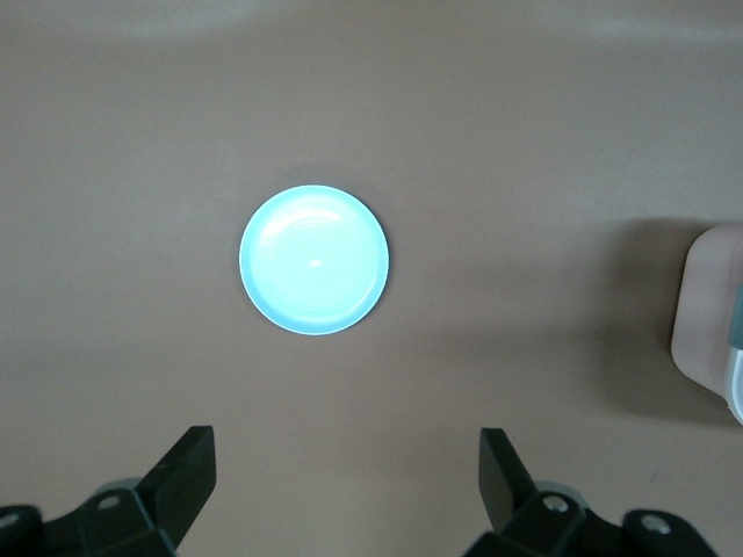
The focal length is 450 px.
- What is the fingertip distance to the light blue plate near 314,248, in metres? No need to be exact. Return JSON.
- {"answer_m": 0.43}
